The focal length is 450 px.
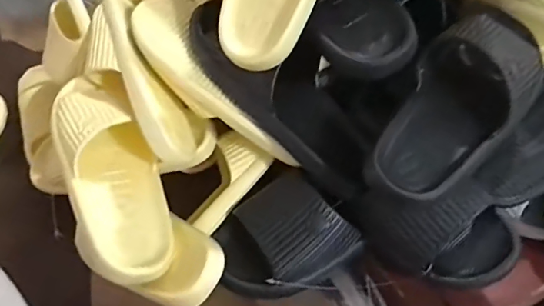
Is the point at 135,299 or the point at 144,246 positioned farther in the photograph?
the point at 135,299

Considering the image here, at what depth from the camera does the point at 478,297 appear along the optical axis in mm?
470

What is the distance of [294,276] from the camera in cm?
46.3

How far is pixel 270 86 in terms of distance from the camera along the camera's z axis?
17.64 inches

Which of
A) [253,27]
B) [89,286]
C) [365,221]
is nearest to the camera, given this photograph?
[253,27]

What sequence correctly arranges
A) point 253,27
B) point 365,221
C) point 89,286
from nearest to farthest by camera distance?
1. point 253,27
2. point 365,221
3. point 89,286

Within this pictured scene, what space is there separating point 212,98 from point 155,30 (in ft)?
0.352

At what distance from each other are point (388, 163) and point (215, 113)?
190mm

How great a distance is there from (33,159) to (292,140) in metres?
0.367

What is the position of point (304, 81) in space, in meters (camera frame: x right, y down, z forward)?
(0.037, -0.082, 0.513)

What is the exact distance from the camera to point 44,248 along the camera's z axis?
1.838ft

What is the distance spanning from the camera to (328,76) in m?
0.558

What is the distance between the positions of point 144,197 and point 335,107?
0.236 meters

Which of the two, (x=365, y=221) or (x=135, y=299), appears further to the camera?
(x=135, y=299)

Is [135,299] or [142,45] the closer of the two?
[142,45]

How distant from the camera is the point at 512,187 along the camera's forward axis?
1.579 ft

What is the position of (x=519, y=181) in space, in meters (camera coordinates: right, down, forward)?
(0.267, 0.030, 0.485)

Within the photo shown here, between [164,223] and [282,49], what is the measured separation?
224 millimetres

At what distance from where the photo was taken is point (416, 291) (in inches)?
18.40

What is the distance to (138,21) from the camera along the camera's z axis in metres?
0.498

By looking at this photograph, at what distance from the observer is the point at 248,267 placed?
48.9 cm

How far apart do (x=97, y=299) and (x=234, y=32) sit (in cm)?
35.1

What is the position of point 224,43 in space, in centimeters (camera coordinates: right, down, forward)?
(-4.7, -10.8, 43.7)
